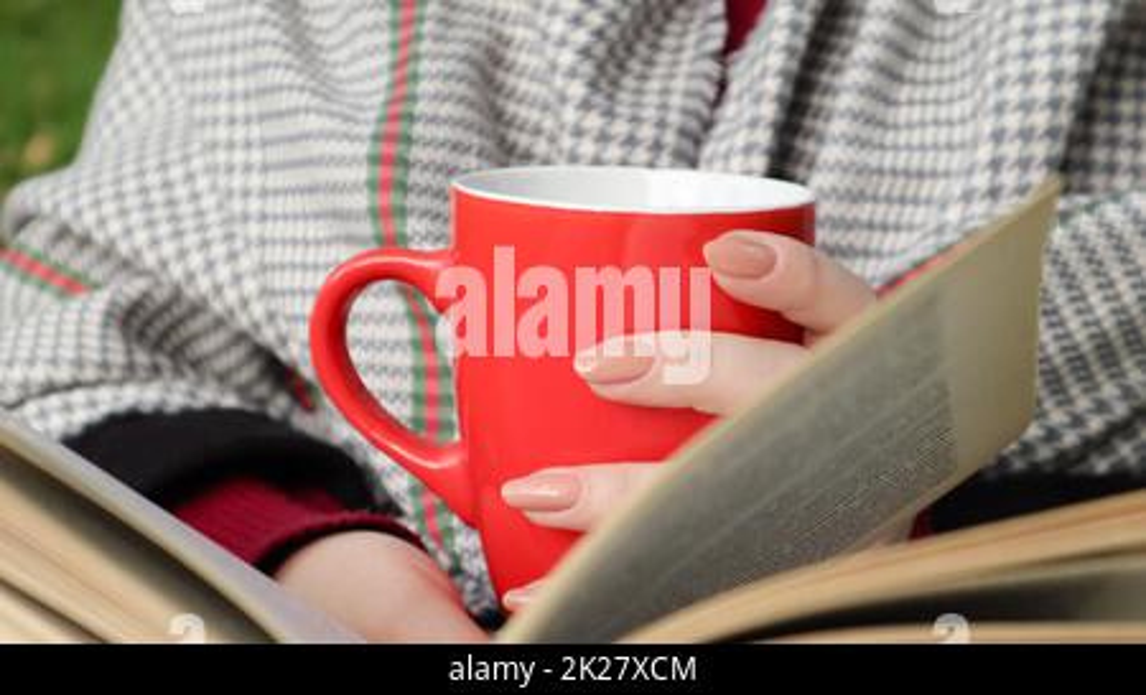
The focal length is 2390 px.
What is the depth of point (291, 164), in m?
0.79
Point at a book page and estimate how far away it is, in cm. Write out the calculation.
Location: (828, 446)
Edge pixels: (508, 640), (1058, 187)
Size in pixels = √((1058 − 508)² + (640 − 187)²) = 713 px
Actual size ≈ 14.9 cm
Depth = focal length × actual size / size in pixels = 2390 × 14.9 / 713 = 49.9 cm
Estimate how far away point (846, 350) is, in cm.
48.0
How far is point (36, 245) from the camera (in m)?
0.82
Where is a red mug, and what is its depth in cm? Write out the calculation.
Location: (551, 294)
Edge pixels: (393, 456), (744, 176)
Size in pixels = √((744 − 393)² + (456 − 176)²) = 449 px
Actual size ≈ 10.9 cm
Depth = focal length × actual size / size in pixels = 2390 × 10.9 / 449 = 58.0 cm
